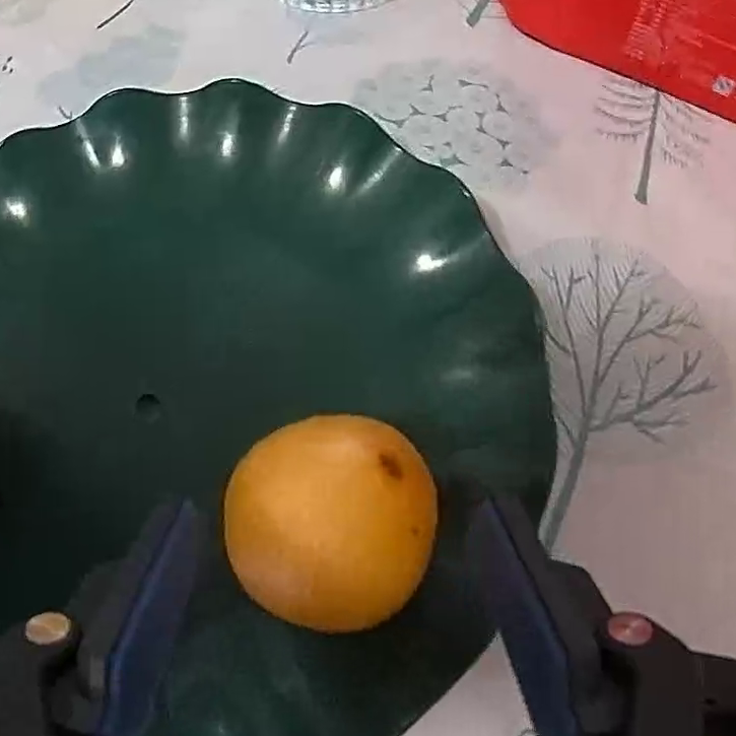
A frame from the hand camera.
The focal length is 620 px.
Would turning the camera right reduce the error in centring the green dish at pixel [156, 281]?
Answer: no
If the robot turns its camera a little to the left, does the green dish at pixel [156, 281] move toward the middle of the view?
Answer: yes
